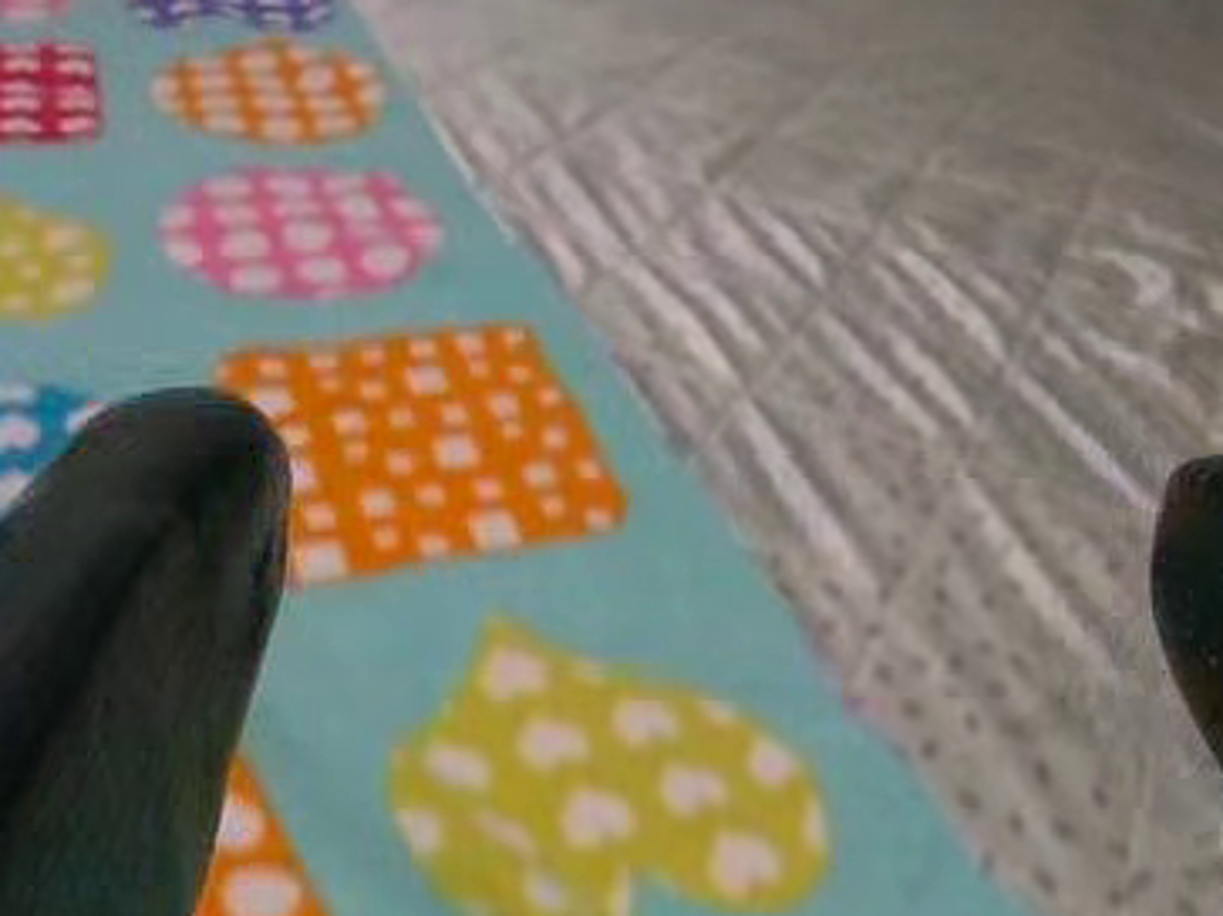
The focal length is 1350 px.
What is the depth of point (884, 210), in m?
0.747
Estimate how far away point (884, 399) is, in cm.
59.0
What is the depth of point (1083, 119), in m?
0.909
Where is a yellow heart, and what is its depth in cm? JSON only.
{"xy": [571, 779], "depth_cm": 39.0}
